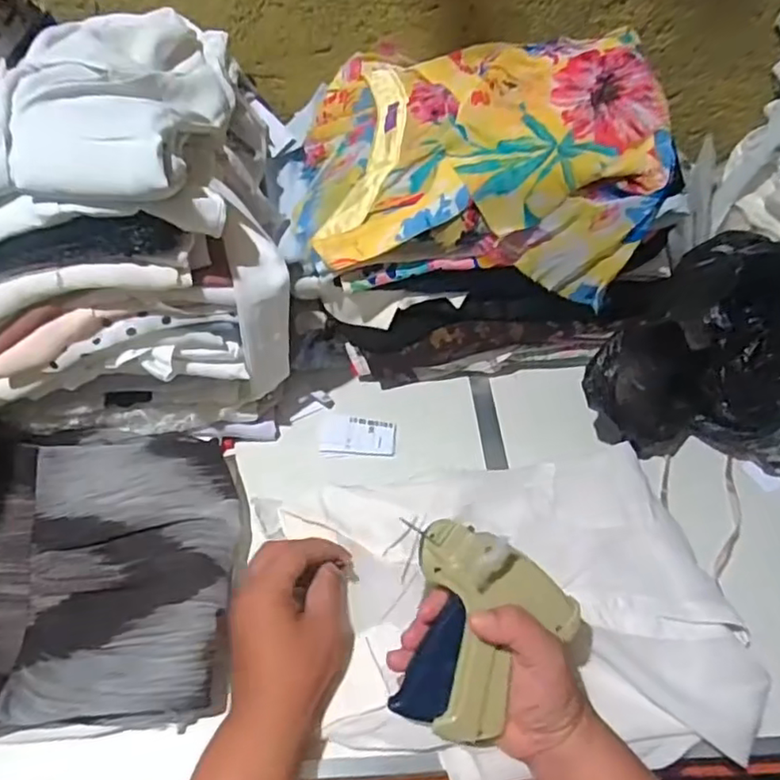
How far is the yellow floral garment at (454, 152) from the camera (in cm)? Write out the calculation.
Edges: (278, 173), (680, 173)
True size ≈ 38.7 cm
Apparent size = 680 - 278 = 402 px
Focal length ≈ 600 px
Depth = focal length · true size / apparent size = 600 · 38.7 / 402 = 57.8 cm
